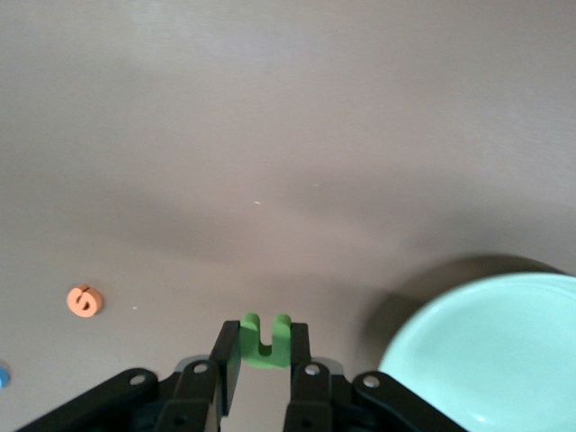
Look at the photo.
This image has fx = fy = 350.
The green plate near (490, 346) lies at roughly 26 cm from the camera.
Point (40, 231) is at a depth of 28 cm.
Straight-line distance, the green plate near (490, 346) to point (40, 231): 36 cm.
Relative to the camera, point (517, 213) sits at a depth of 23 cm.
